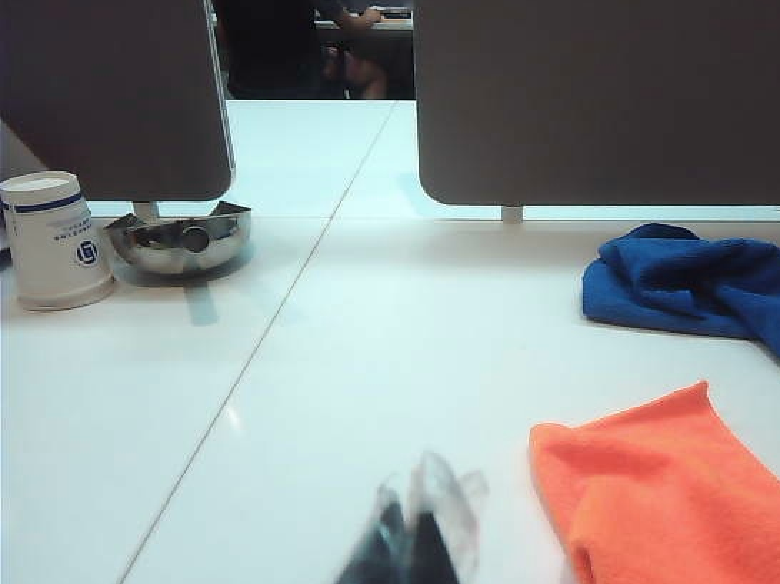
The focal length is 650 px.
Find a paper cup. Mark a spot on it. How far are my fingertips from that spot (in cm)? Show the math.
Where the fingertips would meet: at (405, 531), depth ≈ 9.5 cm
Paper cup: at (56, 240), depth ≈ 51.1 cm
Forward = object depth - fingertip depth = 51.1 - 9.5 = 41.6 cm
Right of the fingertips ≈ -31.4 cm
Down from the fingertips ≈ -6.2 cm
Distance = sqrt(forward^2 + right^2 + down^2) = sqrt(41.6^2 + (-31.4)^2 + (-6.2)^2) = 52.5 cm
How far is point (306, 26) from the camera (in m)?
3.044
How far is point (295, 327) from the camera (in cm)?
50.0
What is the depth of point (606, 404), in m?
0.411
